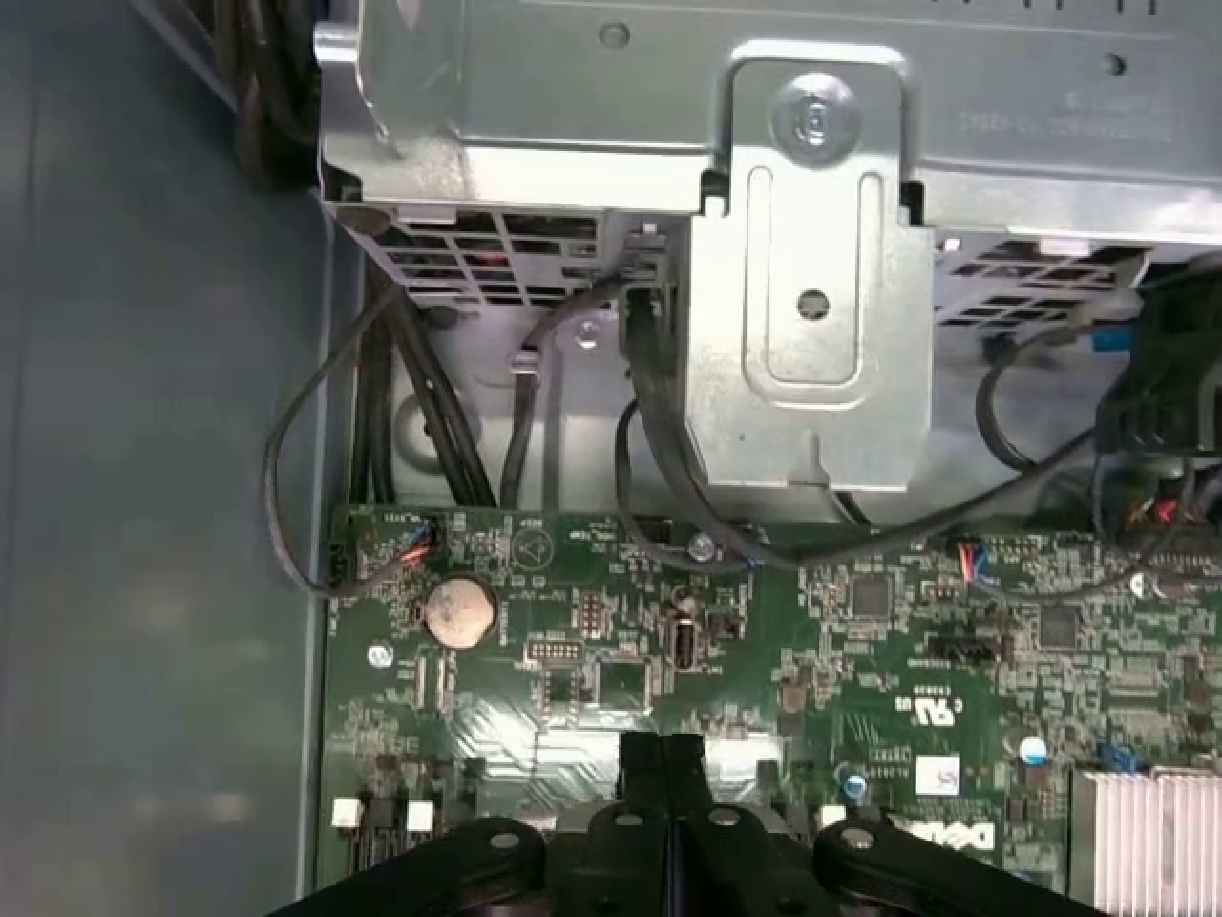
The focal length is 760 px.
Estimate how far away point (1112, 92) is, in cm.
14.9
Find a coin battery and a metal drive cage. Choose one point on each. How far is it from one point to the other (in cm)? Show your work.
Coin battery: at (461, 608), depth ≈ 21.9 cm
Metal drive cage: at (812, 287), depth ≈ 14.7 cm
Difference in the image plane ≈ 11.2 cm
Depth difference = 21.9 − 14.7 = 7.2 cm
Distance = √(difference in the image plane² + depth difference²) = √(11.2² + 7.2²) = 13.3 cm
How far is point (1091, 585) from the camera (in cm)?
22.9
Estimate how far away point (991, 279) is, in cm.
18.6
